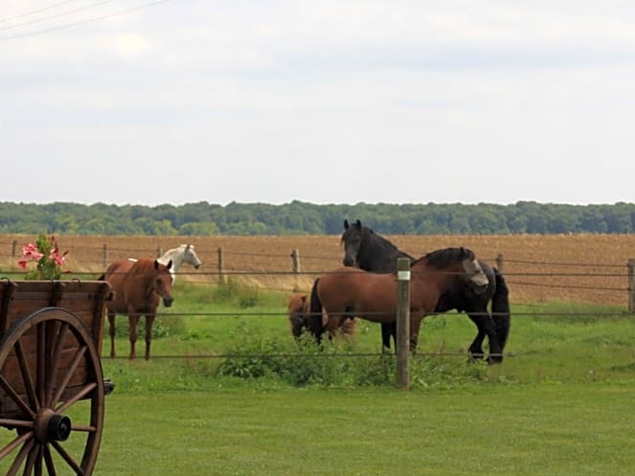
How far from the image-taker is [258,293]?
26.0m

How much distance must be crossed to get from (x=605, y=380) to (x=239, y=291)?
1256cm

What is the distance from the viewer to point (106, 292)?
21.8 feet

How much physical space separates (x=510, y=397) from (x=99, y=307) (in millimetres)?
6932

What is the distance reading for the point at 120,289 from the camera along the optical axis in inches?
698

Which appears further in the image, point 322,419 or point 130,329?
point 130,329

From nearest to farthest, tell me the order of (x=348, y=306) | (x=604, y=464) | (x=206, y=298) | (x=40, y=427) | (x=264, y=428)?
(x=40, y=427) → (x=604, y=464) → (x=264, y=428) → (x=348, y=306) → (x=206, y=298)

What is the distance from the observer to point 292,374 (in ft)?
46.0

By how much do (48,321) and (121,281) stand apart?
1174 centimetres

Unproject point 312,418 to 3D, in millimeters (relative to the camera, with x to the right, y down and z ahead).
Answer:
(-42, 1592, 11174)

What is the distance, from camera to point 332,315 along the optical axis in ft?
52.2

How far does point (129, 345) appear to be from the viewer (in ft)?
59.4

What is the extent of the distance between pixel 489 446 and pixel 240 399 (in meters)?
3.72

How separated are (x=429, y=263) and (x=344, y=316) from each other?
1.25m

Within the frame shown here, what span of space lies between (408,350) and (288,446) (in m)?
4.34

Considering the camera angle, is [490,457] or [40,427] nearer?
[40,427]

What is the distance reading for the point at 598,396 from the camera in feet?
42.3

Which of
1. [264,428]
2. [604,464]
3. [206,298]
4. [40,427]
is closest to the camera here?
[40,427]

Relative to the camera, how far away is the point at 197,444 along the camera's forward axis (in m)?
9.60

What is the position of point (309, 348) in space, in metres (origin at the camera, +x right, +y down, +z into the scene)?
(-0.09, 1.26, 14.48)

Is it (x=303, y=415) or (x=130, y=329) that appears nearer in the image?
(x=303, y=415)

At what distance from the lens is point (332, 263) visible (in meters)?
38.7

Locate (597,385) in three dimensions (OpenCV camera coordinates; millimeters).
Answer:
(3066, 1617, 13886)
